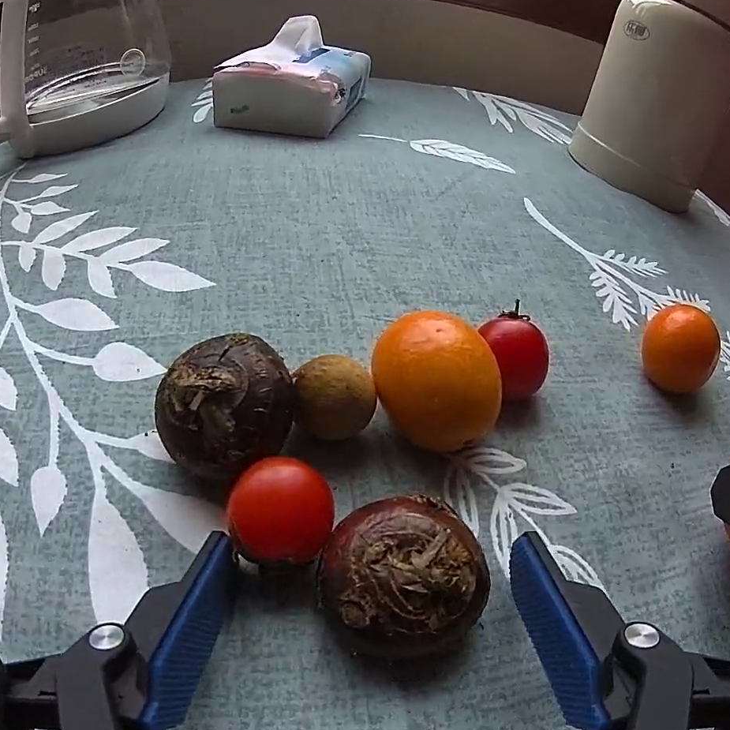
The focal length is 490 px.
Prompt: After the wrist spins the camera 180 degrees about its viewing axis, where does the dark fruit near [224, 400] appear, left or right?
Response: right

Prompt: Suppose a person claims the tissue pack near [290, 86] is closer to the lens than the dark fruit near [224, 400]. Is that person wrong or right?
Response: wrong

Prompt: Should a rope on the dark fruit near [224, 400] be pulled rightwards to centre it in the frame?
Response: yes

